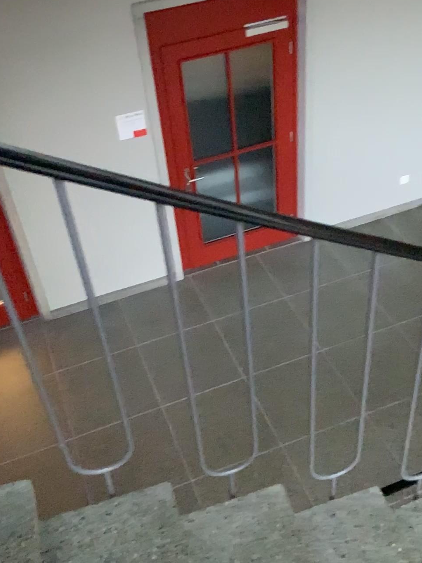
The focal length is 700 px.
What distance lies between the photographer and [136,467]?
4.89m

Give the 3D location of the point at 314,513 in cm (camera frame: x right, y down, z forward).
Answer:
(27, 61, 184)

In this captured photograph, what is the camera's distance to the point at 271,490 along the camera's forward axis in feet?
6.10

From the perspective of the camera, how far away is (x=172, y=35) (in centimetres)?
491

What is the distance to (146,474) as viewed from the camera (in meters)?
4.83

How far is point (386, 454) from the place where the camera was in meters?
4.61

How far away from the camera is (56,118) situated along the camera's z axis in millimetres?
4991

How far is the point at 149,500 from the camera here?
5.47ft

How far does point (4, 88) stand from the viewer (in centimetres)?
478

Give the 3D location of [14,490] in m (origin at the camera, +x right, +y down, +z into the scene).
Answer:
(-0.42, 0.44, 1.49)

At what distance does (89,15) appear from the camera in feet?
15.3

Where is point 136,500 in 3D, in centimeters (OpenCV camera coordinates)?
(-18, 52, 166)
